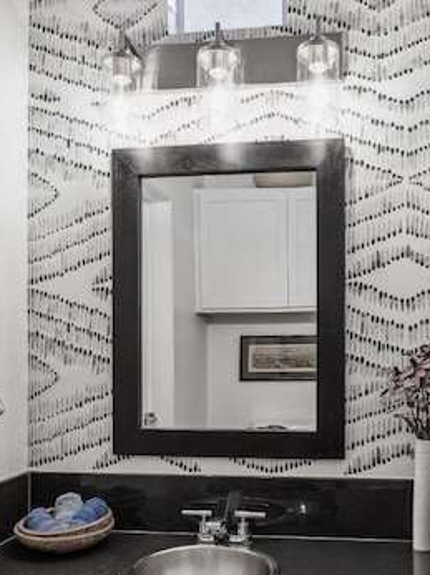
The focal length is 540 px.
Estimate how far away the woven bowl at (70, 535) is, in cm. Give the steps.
Opposite edges: (13, 534), (115, 523)
Physical size: about 24.5 cm
Size in the image = sqrt((115 - 13)^2 + (534 - 523)^2) = 103 px
Depth = focal length * physical size / size in the image = 540 * 24.5 / 103 = 128.4 cm
